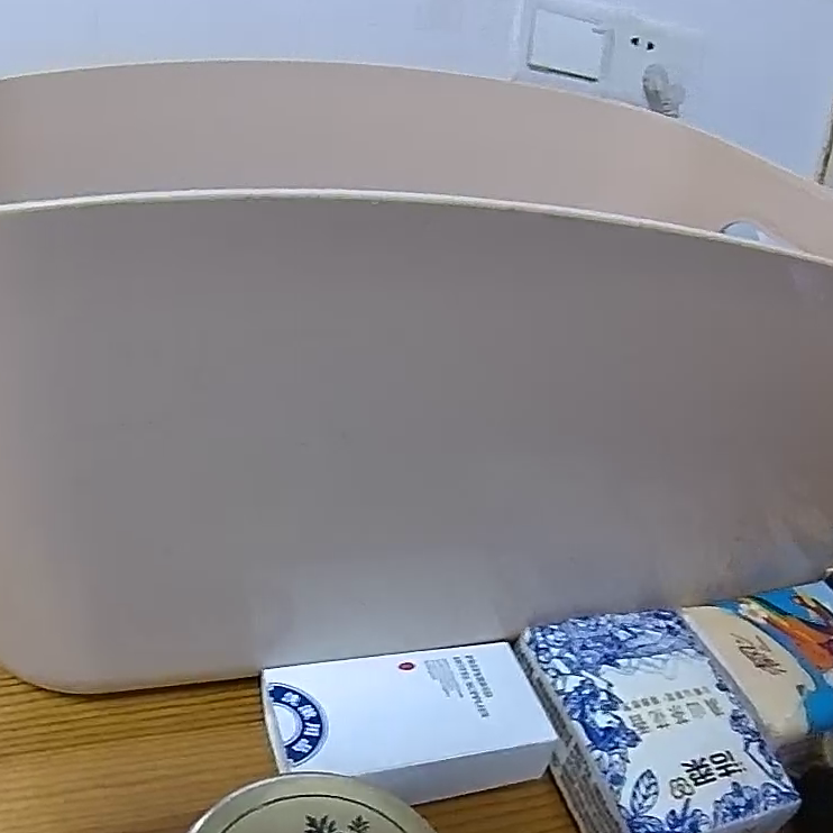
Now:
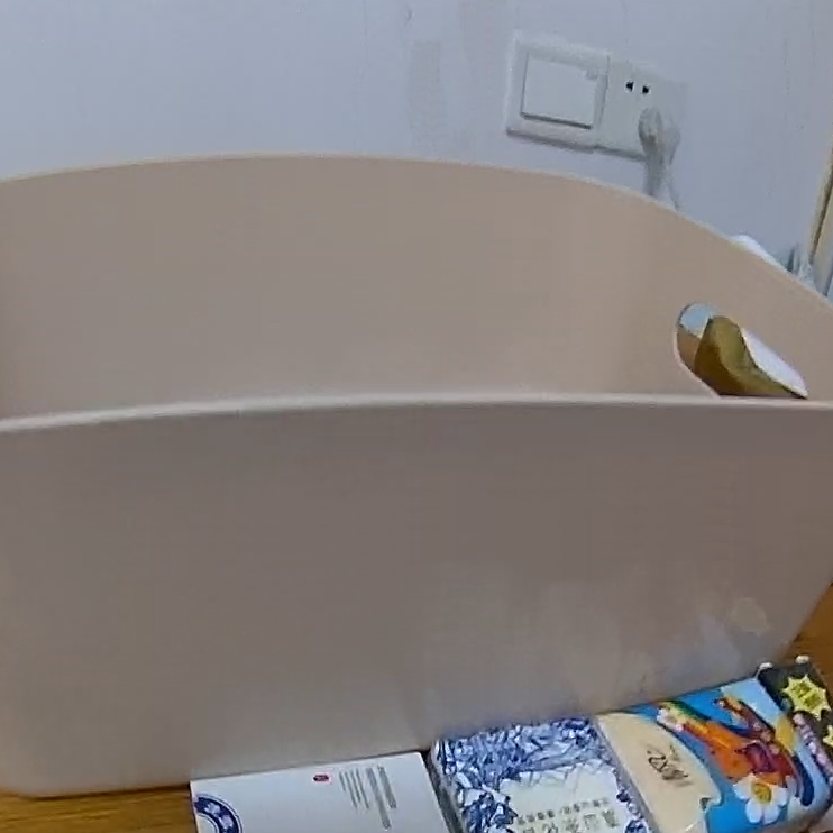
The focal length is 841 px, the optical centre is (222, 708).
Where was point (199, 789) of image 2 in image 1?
[273, 678]
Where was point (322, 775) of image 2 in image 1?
[407, 663]
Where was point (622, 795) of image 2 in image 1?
[720, 684]
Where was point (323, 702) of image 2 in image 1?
[418, 572]
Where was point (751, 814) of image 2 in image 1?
out of view
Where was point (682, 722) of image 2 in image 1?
[763, 616]
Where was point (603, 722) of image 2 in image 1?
[689, 614]
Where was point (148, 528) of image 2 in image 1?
[259, 334]
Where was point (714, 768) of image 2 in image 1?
[803, 658]
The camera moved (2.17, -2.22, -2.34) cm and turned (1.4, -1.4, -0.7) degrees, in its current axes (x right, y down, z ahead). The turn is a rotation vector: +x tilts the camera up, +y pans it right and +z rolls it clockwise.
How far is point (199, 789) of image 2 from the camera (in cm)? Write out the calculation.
Same point in image 1: (273, 678)
Lens distortion: small
Corrected for the turn = (273, 678) rotated by (-1.4, 1.4, 0.7) degrees = (294, 699)
Shift in x = 294 − 199 = 95 px
Pixels from centre = 294 − 222 = 72 px
Depth = (focal length × move right − pixels from centre × move ahead) / shift = (841 × 2.17 − 72 × (-2.34)) / 95 = (1824.97 − (-168.48)) / 95 = 1993.45 / 95 = 21.0 cm
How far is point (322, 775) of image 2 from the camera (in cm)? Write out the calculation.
Same point in image 1: (407, 663)
Lens distortion: small
Corrected for the turn = (407, 663) rotated by (-1.4, 1.4, 0.7) degrees = (429, 686)
Shift in x = 429 − 322 = 107 px
Pixels from centre = 429 − 222 = 207 px
Depth = (focal length × move right − pixels from centre × move ahead) / shift = (841 × 2.17 − 207 × (-2.34)) / 107 = (1824.97 − (-484.38)) / 107 = 2309.35 / 107 = 21.6 cm
